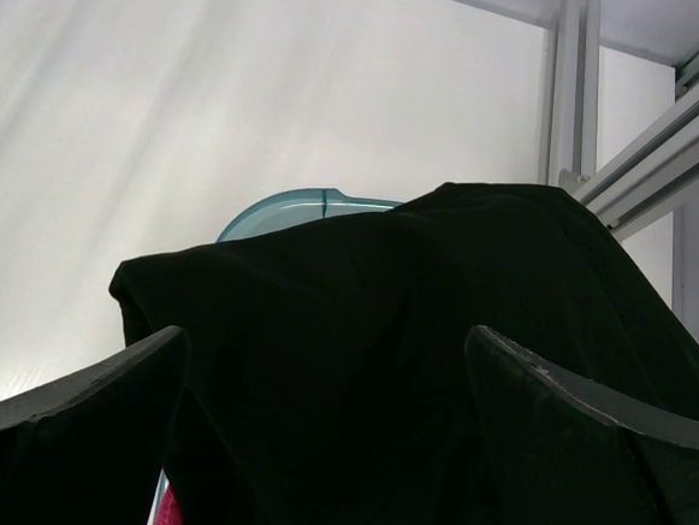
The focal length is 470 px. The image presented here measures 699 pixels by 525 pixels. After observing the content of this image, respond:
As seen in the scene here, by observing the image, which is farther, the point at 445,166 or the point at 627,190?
the point at 445,166

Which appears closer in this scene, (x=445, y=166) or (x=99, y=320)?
(x=99, y=320)

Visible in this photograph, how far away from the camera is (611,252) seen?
23.7cm

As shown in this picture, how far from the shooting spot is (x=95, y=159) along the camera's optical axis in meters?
0.423

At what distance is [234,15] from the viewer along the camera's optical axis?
503 millimetres

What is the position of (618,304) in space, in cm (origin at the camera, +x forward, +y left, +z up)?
(22.4, -12.7, -2.0)

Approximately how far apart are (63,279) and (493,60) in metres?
0.483

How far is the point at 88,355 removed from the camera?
0.362 metres

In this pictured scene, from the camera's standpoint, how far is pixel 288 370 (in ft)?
0.642

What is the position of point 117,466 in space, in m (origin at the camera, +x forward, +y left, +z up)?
(0.099, 0.050, -0.044)

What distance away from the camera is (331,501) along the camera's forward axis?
0.634 ft

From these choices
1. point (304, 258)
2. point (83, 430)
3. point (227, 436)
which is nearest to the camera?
point (83, 430)

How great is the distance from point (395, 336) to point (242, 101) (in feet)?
1.124

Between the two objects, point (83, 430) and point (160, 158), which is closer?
point (83, 430)

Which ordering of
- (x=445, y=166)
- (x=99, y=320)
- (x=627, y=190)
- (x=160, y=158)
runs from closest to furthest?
(x=627, y=190), (x=99, y=320), (x=160, y=158), (x=445, y=166)

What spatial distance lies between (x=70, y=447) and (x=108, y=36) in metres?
0.511

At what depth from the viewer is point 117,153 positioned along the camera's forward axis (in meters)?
0.428

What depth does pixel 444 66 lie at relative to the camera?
0.514 meters

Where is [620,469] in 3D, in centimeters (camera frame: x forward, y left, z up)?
(7.1, -4.1, -3.1)

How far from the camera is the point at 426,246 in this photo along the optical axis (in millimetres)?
220

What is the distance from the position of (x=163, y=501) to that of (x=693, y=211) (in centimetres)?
55.6

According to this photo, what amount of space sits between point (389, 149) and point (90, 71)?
30.3 cm

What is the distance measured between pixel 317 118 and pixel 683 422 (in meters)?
0.434
